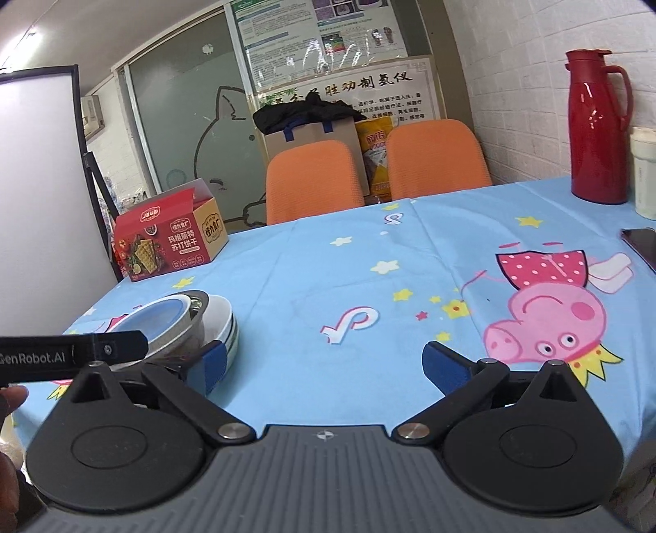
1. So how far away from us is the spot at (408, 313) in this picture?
Approximately 29.3 cm
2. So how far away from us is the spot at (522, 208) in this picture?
Approximately 45.1 cm
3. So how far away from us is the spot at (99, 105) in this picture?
Approximately 147.4 cm
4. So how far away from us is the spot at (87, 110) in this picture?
Approximately 140.5 cm
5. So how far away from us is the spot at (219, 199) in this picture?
Approximately 170.8 cm
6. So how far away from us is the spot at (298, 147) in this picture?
Approximately 106.2 cm
